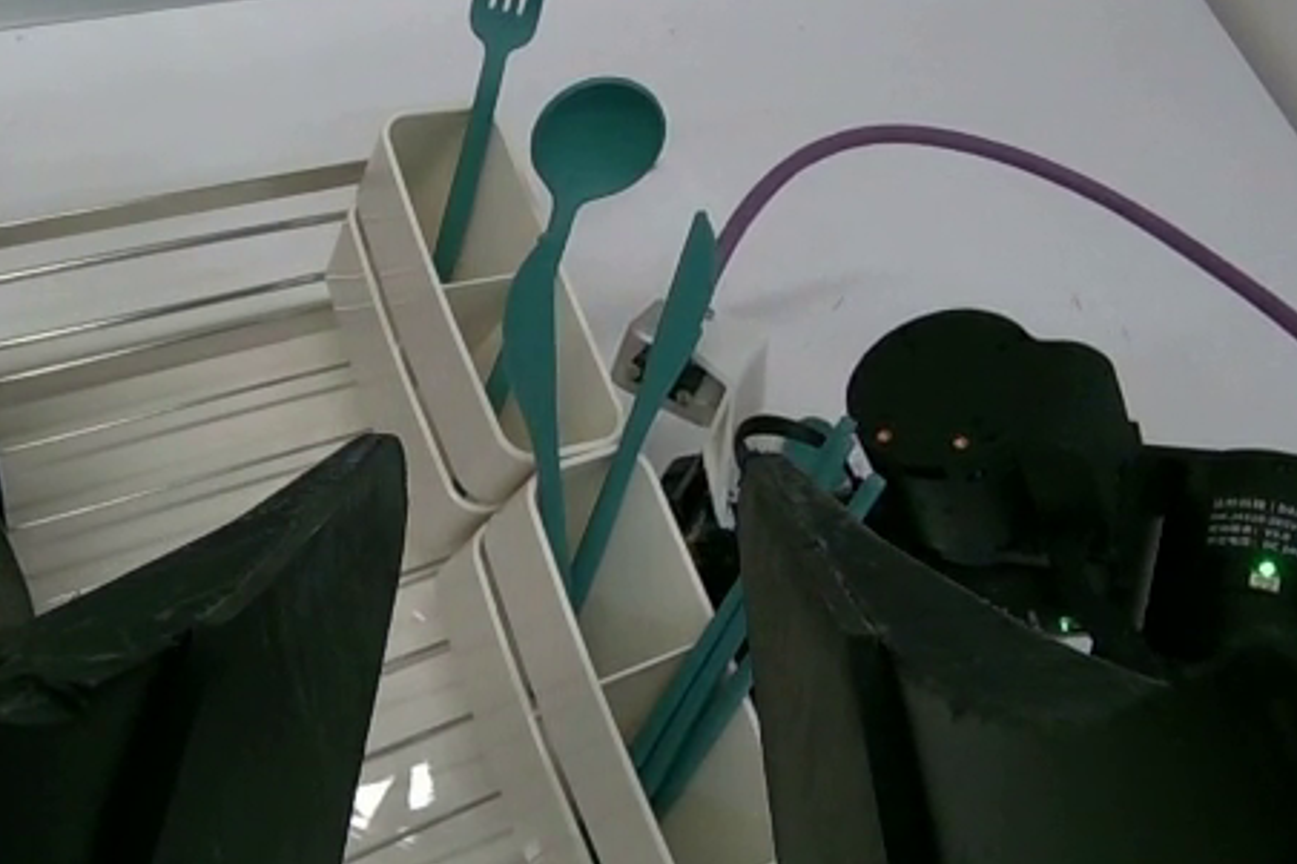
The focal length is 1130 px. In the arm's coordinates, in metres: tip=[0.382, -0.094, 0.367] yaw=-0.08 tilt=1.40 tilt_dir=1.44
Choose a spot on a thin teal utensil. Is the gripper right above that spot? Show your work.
Thin teal utensil: pixel (601, 130)
Going straight down, the gripper lands at: (328, 792)
Error right in the image ≈ 0.042 m
Error up in the image ≈ 0.169 m
Image right, in the arm's axes = (cos(yaw), sin(yaw)) = (cos(-0.08), sin(-0.08)) = (0.997, -0.080)
Image up, in the arm's axes = (-sin(yaw), cos(yaw)) = (0.080, 0.997)
Move = error right × image right + error up × image up = 0.042 × (0.997, -0.080) + 0.169 × (0.080, 0.997) = (0.055, 0.165) m
Goal = tip + move = (0.382, -0.094) + (0.055, 0.165) = (0.437, 0.071) m
Distance to move = √(0.055² + 0.165²) = 0.174 m
Lined up (within 0.02 m)? 0.174 ≥ 0.02, so no
